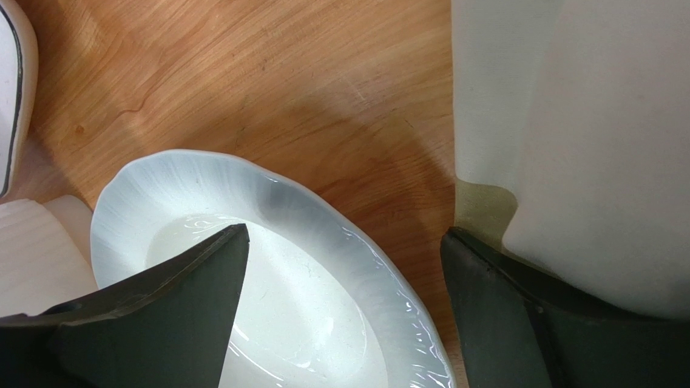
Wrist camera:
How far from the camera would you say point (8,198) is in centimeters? 31.7 centimetres.
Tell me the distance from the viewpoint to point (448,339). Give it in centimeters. 19.2 centimetres.
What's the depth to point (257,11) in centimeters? 16.2 centimetres.
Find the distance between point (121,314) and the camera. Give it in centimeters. 6.9 centimetres.
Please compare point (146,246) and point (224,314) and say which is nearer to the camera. Point (224,314).
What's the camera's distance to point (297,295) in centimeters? 21.6 centimetres.
